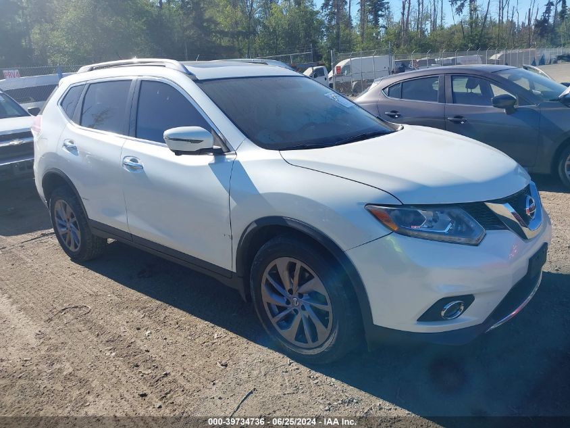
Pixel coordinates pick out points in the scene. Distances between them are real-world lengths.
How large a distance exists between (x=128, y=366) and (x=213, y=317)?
2.57ft

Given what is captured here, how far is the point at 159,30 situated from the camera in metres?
46.2

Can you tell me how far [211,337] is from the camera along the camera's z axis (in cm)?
366

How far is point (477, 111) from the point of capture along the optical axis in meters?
7.06

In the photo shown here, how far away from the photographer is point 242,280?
346cm

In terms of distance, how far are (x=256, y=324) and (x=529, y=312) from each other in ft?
6.42

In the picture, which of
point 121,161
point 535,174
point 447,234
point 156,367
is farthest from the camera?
point 535,174

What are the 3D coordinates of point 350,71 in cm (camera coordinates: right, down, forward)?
(412, -892, 3215)

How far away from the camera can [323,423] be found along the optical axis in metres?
2.70

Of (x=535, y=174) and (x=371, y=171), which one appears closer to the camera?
(x=371, y=171)

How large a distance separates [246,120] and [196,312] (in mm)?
1562

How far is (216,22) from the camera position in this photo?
1998 inches

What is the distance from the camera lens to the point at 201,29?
162 ft

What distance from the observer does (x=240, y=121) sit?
3.53 meters

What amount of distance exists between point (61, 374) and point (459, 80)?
633 cm

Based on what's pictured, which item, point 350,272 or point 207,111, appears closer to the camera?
point 350,272

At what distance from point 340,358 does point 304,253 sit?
67cm

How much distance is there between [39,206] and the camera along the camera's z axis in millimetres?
7842

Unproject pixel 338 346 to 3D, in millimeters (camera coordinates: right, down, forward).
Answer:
(312, 770, 2984)

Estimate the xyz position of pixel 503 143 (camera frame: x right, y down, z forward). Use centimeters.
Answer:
(290, -94, 681)

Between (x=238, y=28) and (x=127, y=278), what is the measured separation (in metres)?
62.4

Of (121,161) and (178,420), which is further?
(121,161)

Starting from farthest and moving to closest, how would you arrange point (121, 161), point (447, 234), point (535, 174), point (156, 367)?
point (535, 174) → point (121, 161) → point (156, 367) → point (447, 234)
